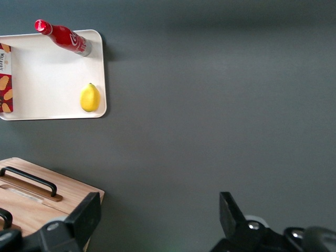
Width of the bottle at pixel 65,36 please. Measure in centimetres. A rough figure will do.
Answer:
5 cm or so.
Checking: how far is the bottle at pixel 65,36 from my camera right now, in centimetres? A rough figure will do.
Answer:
Depth: 50 cm.
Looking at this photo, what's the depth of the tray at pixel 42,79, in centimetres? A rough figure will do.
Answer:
It's 65 cm away.
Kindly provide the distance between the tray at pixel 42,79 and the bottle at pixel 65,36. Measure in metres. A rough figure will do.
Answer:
Somewhere around 0.22 m.
